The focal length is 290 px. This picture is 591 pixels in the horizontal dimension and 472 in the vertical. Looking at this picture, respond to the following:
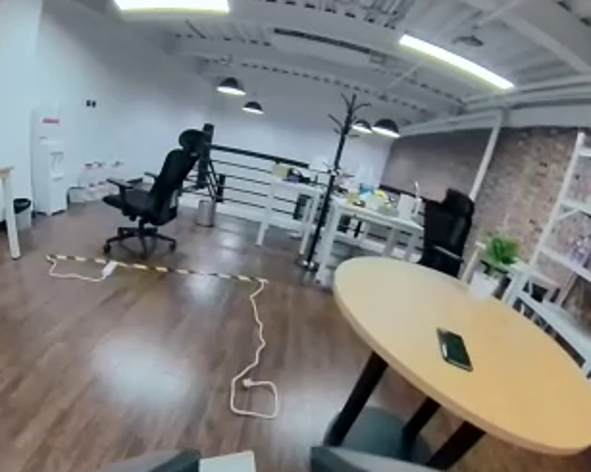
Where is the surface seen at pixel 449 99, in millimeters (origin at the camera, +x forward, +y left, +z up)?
(4781, -2670, 2444)

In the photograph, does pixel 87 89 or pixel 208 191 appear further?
pixel 208 191

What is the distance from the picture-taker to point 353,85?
624.8cm

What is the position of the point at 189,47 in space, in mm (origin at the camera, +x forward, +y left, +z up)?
(5011, 1871, 3679)

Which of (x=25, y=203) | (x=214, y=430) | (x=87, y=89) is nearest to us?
(x=214, y=430)

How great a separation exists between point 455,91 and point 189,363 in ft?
17.631

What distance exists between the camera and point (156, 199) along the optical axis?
2196mm

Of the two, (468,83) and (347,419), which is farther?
(468,83)

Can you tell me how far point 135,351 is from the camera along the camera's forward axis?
125.4 centimetres

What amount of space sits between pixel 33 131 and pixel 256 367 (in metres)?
3.465

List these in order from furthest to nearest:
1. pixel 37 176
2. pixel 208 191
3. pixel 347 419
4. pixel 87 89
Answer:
pixel 208 191
pixel 87 89
pixel 37 176
pixel 347 419

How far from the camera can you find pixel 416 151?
6939 mm

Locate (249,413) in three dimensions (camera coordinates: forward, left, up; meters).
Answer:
(1.104, 0.195, -0.783)

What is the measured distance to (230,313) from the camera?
1830 mm

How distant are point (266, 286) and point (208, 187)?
299.7cm

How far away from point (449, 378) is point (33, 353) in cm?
171.2

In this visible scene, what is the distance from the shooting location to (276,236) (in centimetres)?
379.5

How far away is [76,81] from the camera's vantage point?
3026 mm

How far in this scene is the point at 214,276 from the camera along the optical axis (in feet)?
7.515

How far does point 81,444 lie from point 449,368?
123.8cm

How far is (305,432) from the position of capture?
1085 millimetres

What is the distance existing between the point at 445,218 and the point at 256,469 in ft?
6.777

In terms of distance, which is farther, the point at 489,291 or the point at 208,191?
the point at 208,191
